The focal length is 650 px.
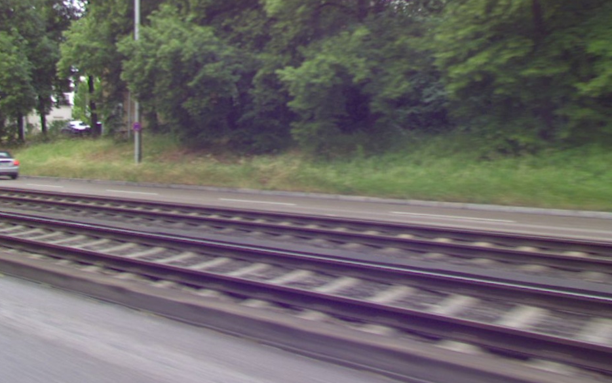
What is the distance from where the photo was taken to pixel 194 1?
2774cm

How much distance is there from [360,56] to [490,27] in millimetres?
4660

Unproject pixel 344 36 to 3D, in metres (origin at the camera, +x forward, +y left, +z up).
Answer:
(23.04, -1.36, 5.36)

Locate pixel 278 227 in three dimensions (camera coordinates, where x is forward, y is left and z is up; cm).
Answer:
(1080, 46, -57)

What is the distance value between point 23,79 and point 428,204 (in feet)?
98.4

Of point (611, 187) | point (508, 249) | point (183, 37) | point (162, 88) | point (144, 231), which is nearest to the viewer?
point (508, 249)

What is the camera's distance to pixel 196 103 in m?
26.1

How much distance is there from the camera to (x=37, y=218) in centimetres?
1329

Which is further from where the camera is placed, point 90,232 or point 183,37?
point 183,37

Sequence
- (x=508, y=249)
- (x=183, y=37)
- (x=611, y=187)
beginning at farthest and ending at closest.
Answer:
(x=183, y=37) > (x=611, y=187) > (x=508, y=249)

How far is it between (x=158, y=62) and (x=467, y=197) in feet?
47.5

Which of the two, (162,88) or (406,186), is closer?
(406,186)

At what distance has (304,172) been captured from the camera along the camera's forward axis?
75.1 ft

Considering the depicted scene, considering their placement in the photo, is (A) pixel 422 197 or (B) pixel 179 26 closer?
(A) pixel 422 197

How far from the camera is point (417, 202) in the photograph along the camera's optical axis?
19.6 metres

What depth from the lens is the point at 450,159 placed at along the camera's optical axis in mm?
22330

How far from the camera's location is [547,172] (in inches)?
747

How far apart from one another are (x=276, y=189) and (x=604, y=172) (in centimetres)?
1025

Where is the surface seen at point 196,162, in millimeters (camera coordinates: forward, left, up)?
(29235, 4969, 1284)

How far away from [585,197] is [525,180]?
1.69 meters

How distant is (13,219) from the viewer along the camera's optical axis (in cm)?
1332

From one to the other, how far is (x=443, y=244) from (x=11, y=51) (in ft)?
122

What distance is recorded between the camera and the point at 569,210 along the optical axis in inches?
669
